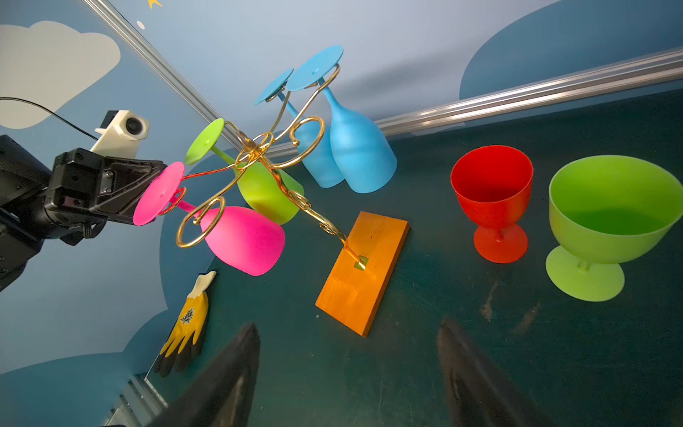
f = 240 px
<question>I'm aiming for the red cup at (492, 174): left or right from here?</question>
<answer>right</answer>
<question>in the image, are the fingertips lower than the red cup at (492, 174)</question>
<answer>yes</answer>
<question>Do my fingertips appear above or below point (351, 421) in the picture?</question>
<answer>above</answer>
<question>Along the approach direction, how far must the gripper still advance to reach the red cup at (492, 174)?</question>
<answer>24.7 centimetres</answer>
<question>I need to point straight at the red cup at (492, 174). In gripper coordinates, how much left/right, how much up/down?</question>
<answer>right 20.2 centimetres and down 2.9 centimetres</answer>
